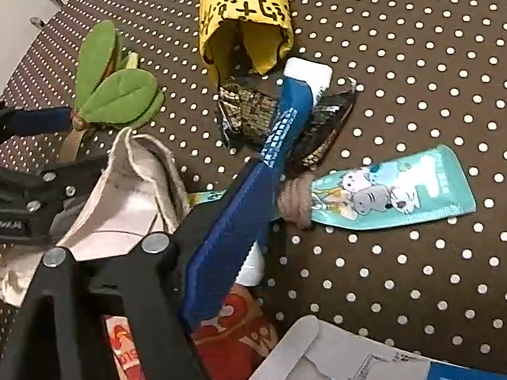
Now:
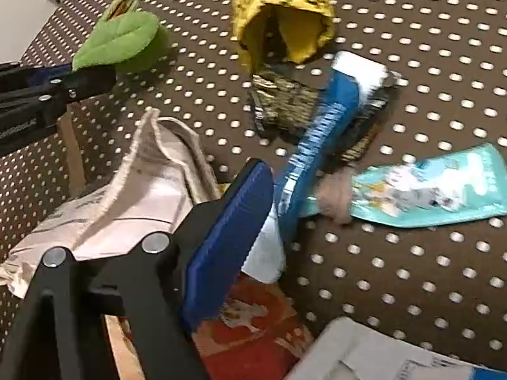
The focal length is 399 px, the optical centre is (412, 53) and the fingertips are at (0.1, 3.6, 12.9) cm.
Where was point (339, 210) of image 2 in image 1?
[299, 214]
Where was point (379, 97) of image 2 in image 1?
[333, 103]
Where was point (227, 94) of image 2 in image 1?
[198, 107]
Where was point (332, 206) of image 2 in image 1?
[292, 211]
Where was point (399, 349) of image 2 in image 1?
[362, 345]
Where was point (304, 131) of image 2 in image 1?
[266, 139]
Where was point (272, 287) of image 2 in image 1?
[241, 289]
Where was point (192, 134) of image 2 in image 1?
[164, 150]
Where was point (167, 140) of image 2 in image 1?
[139, 157]
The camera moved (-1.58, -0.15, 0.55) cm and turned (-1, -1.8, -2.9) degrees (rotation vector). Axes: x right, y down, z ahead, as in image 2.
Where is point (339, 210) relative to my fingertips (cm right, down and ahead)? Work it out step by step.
In image 1: (299, 214)
Lens distortion: too large to triangulate
Estimated depth ≈ 15.4 cm
Right of the camera ≈ -3.0 cm
Down from the camera ≈ 6.5 cm
Offset = (right, down, depth) - fingertips = (-3.0, 6.5, 15.4) - (0.1, 3.6, 12.9) = (-3.1, 2.9, 2.5) cm
Between the fingers? no
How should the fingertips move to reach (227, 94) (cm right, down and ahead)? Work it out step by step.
In image 1: (198, 107)
Lens distortion: too large to triangulate
Estimated depth ≈ 20.7 cm
Right of the camera ≈ -10.5 cm
Down from the camera ≈ 2.3 cm
Offset = (right, down, depth) - fingertips = (-10.5, 2.3, 20.7) - (0.1, 3.6, 12.9) = (-10.6, -1.3, 7.8) cm
Between the fingers? no
